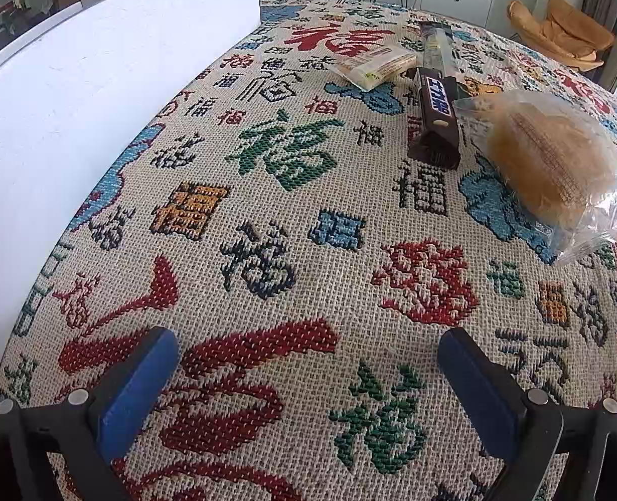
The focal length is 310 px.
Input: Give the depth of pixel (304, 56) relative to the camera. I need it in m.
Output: 0.245 metres
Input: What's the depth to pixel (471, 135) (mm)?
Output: 185 millimetres
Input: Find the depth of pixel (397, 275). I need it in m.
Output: 0.128 metres
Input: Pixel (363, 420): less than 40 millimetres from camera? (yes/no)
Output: No
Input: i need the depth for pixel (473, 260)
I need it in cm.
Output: 13.2 centimetres
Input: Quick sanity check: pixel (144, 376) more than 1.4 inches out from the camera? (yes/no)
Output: Yes
